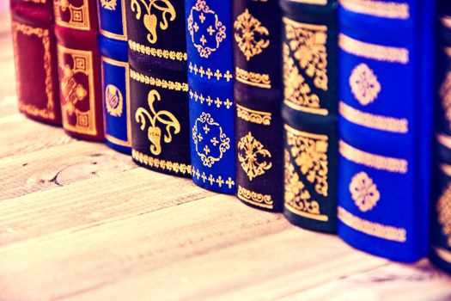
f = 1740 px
How far back from the lens is the embossed gold ornament at pixel x=154, y=121 (mm)? Around 482 mm.
